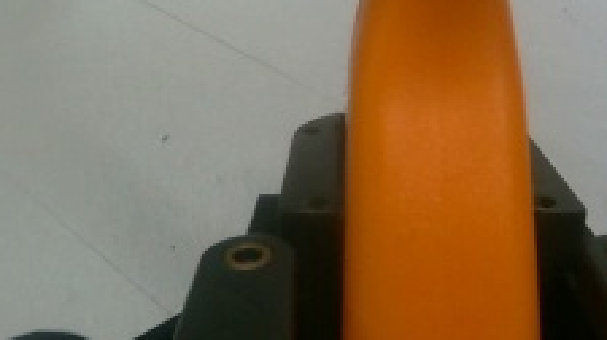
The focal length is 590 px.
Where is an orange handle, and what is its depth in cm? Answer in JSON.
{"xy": [438, 311], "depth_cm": 6.7}
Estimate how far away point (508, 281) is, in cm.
6.9
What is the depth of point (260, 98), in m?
0.224
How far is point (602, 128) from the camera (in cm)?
20.1
